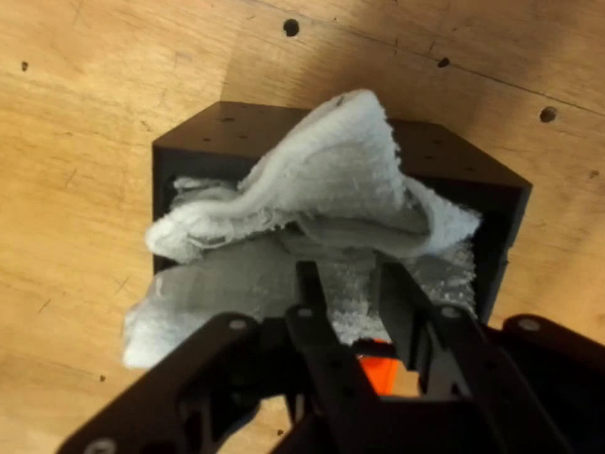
Say whether the spot at 525,146 sits closer to the lens than the spot at 257,130 does. Write 1 for yes and 0 for no.

0

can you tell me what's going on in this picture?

a black gripper is reaching over a dark open box stuffed with crumpled whitish-grey cloth. the box sits on a scuffed wooden surface with a few small holes in it, and a bit of something bright orange shows near the gripper.

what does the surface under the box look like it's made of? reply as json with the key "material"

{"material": "wood"}

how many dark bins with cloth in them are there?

just one

Estimate depth: the spot at 418,133. Use cm.

24.9 cm

What is the distance between the black basket @ 215,128 and the spot @ 342,169, measured point to point, in cm?

8.0 cm

how about the spot @ 342,169, is it farther than 6 cm from the camera
Write 1 for yes and 0 for no.

1

